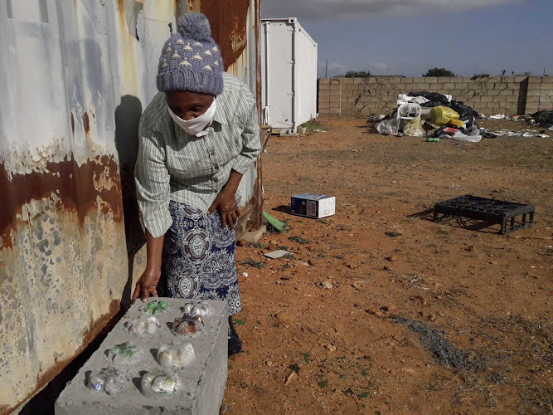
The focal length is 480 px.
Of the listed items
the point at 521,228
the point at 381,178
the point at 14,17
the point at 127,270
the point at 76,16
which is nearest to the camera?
the point at 14,17

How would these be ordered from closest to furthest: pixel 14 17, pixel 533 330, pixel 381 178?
pixel 14 17 → pixel 533 330 → pixel 381 178

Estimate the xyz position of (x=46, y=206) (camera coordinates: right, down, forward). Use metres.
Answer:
(-0.87, 0.00, 1.80)

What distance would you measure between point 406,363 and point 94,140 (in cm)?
197

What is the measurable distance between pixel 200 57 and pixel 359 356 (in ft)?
5.92

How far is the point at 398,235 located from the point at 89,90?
11.8 ft

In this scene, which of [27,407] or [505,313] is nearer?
[27,407]

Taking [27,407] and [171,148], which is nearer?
[27,407]

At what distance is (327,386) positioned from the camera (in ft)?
7.93

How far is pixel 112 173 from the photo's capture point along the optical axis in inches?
87.2

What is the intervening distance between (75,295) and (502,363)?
2224mm

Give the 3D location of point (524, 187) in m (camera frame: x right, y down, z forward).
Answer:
(3.67, -0.29, 7.05)

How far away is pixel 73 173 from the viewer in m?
1.94

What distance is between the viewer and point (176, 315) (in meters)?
2.07

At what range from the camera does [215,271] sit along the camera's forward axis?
2483 millimetres

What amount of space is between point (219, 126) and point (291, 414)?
137 cm

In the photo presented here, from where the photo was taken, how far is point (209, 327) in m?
2.00

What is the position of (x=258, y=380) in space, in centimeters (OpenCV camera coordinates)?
(-9, 89, 247)

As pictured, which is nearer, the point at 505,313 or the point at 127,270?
the point at 127,270

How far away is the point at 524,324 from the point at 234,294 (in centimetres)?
188

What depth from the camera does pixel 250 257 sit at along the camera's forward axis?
415cm

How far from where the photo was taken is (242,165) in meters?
2.42

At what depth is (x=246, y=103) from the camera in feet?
7.34
